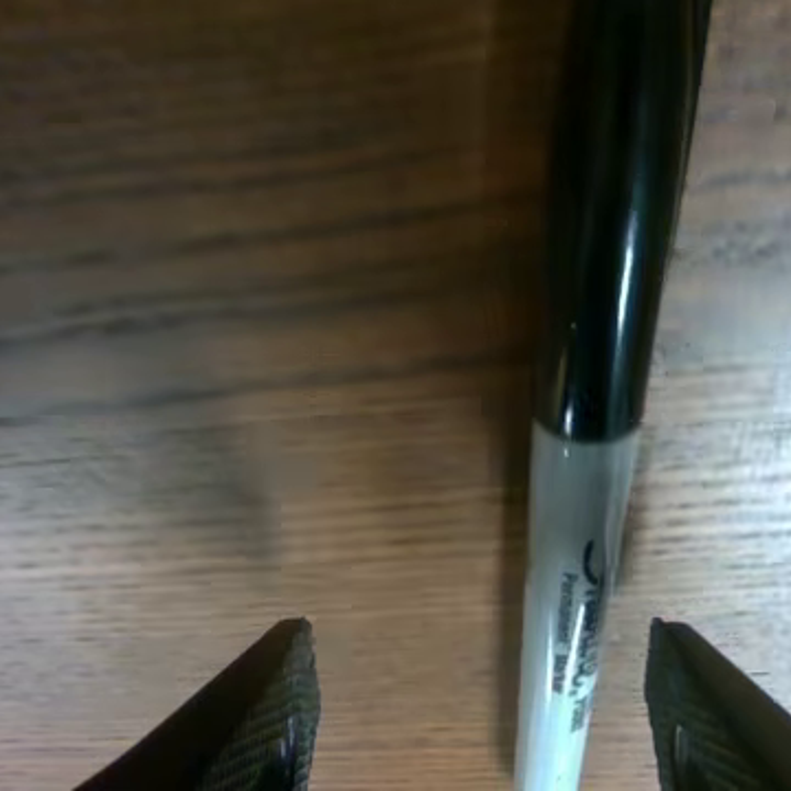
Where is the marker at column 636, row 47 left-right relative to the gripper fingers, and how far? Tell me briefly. 14 millimetres right or so.
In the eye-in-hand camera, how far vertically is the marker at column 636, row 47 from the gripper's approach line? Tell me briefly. 73 millimetres up.
